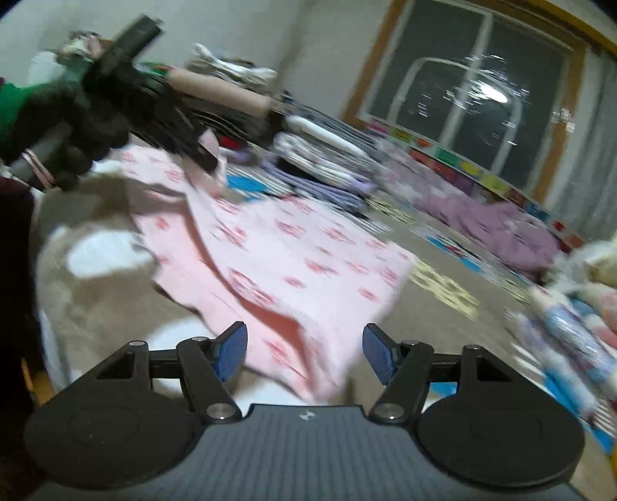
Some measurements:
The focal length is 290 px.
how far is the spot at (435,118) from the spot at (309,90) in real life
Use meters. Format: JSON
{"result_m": 1.047}
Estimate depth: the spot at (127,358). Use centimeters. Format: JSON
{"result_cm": 7.4}
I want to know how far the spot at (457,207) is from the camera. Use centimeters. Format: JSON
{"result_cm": 131.8}
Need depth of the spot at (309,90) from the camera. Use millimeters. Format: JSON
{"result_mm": 2036}
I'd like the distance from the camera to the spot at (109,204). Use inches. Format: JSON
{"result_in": 8.8}
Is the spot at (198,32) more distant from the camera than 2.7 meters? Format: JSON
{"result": false}
